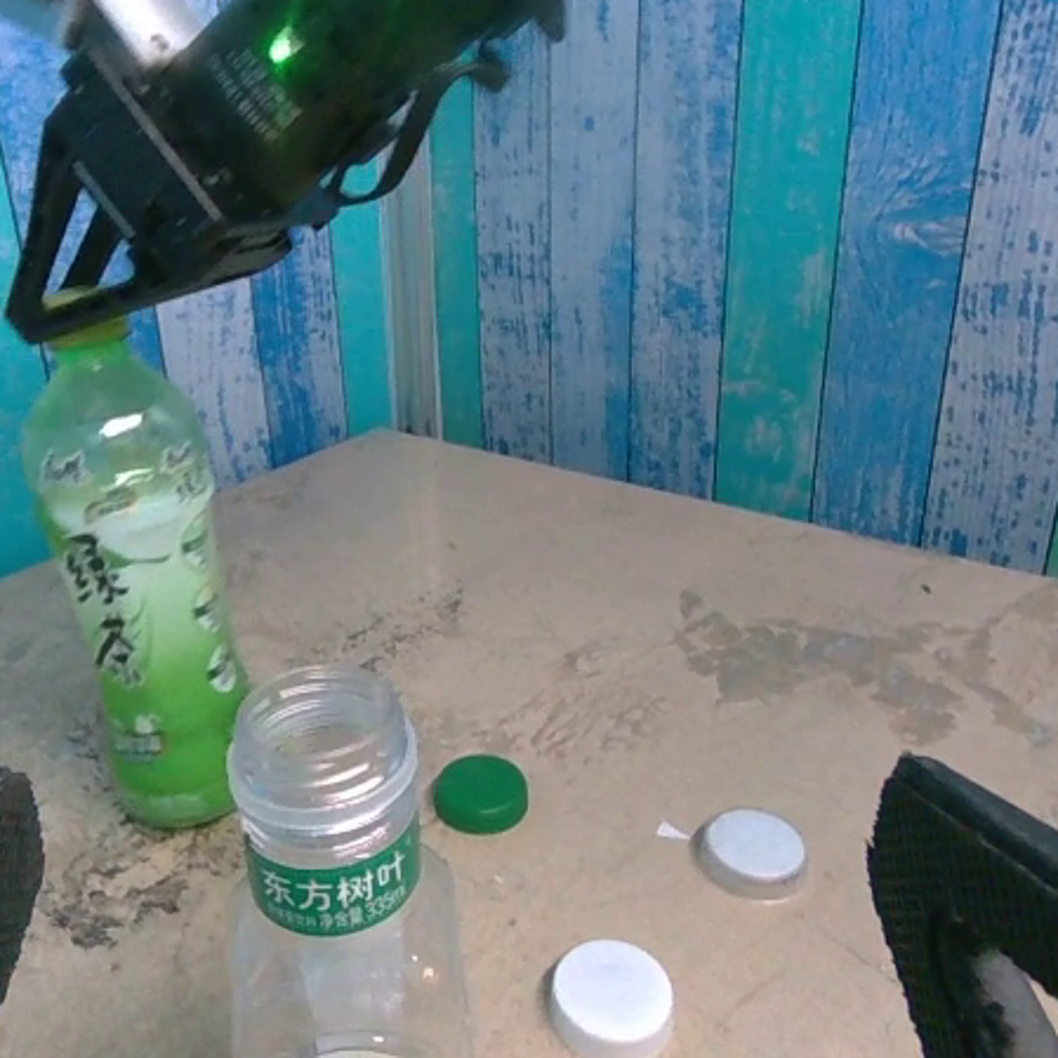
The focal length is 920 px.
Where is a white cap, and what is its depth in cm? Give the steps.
Position in the image: (613, 993)
Opposite edges: (552, 999), (672, 999)
Apparent span = 672 − 552 = 120 px
Physical span ≈ 3.9 cm
Depth = focal length × physical span / apparent span = 920 × 3.9 / 120 = 29.9 cm
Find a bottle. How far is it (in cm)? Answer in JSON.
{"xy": [116, 451], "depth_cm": 33.0}
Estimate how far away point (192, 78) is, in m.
0.269
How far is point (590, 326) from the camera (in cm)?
79.7
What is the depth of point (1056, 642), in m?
0.505
